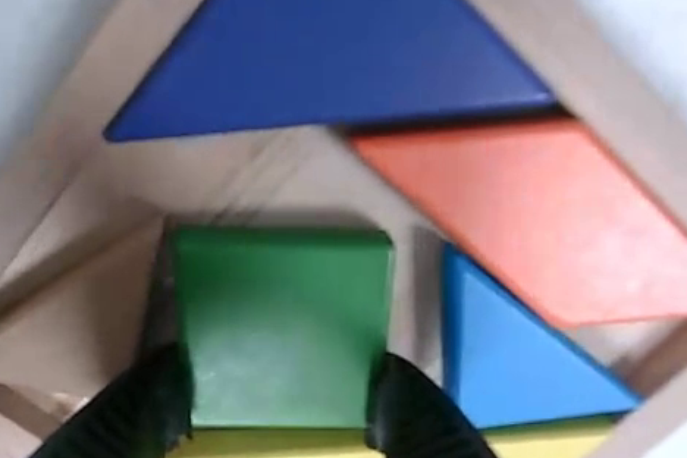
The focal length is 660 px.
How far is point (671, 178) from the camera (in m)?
0.117
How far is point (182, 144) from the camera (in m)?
0.124
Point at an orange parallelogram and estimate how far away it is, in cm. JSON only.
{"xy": [530, 212], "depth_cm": 12.2}
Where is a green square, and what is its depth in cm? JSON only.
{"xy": [281, 307], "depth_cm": 13.0}
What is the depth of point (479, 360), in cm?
14.0
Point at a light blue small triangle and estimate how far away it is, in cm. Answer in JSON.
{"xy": [508, 358], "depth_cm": 14.0}
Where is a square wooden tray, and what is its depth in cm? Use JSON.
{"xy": [2, 204], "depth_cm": 12.1}
